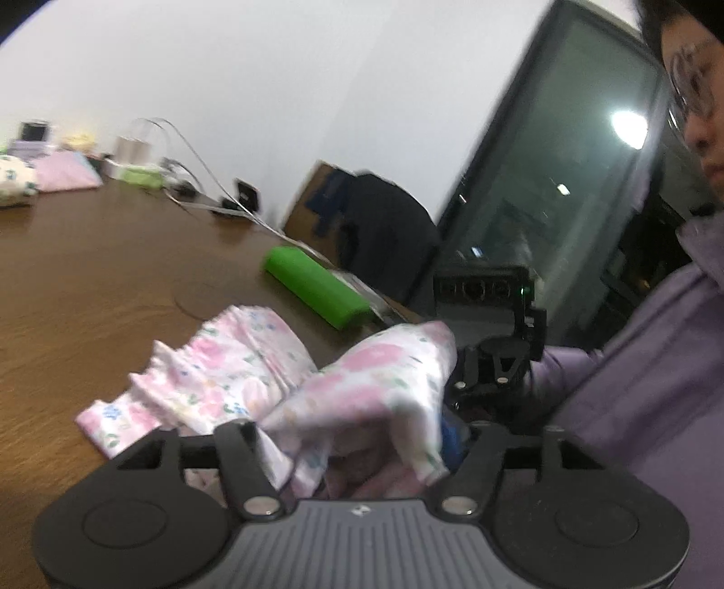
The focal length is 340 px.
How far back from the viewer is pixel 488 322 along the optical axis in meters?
0.283

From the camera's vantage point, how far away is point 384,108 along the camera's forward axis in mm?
1187

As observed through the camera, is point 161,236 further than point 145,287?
Yes

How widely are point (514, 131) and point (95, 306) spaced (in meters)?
1.467

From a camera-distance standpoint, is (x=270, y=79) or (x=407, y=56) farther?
(x=407, y=56)

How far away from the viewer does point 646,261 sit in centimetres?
262.5

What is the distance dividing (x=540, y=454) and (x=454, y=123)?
4.633 ft

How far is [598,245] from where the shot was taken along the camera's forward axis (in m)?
1.151

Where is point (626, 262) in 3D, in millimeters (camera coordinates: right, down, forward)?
(2867, -712, 2782)

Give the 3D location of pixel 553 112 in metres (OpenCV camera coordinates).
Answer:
(0.836, -0.942, 1.073)

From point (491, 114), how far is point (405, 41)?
20.16 inches

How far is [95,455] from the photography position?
123mm

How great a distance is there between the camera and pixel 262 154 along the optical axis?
102.5cm

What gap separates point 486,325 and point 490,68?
1.400 metres

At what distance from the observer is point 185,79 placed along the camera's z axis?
0.579m

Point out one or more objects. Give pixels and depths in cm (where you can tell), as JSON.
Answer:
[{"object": "floral garment", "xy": [362, 385]}, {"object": "table", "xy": [91, 281], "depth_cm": 23.1}]

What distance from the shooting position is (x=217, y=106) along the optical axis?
28.81 inches

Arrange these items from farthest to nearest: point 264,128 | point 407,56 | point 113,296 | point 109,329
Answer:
point 407,56, point 264,128, point 113,296, point 109,329
